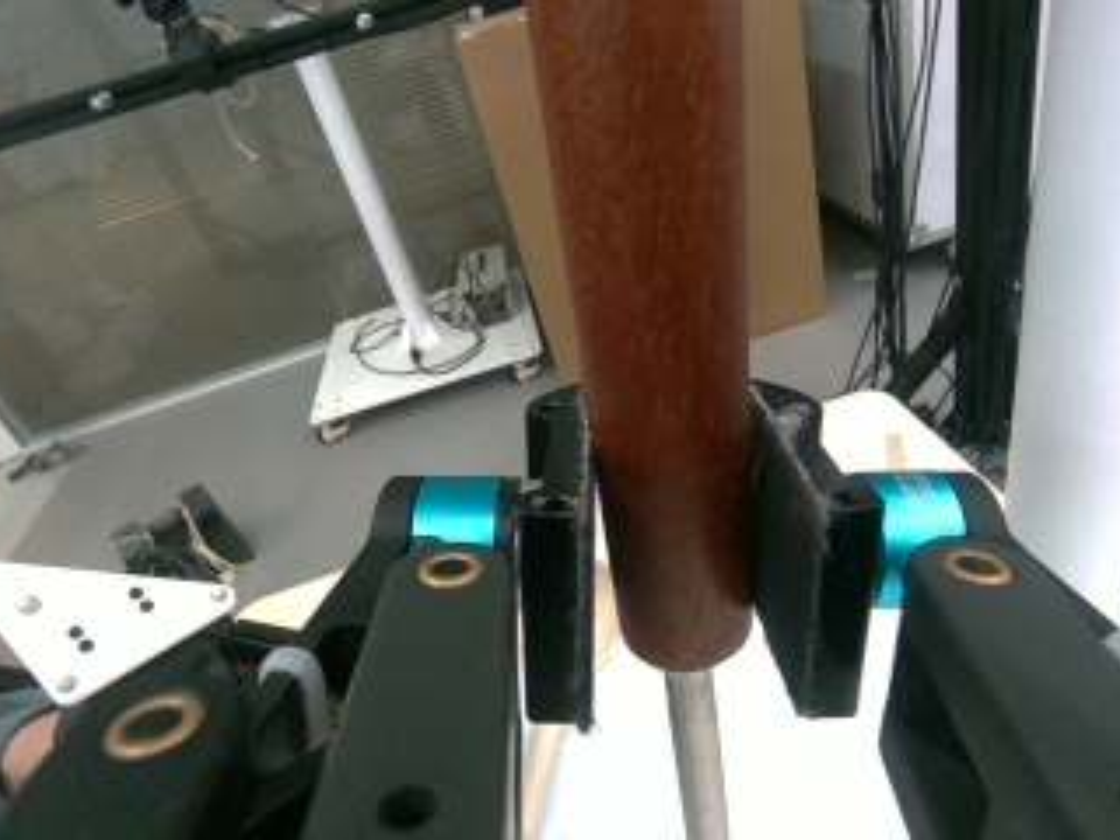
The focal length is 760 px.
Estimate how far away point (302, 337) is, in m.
2.622
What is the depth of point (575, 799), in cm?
41.4
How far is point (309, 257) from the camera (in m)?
2.495
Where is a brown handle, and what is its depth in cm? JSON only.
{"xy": [635, 61], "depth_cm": 6.8}
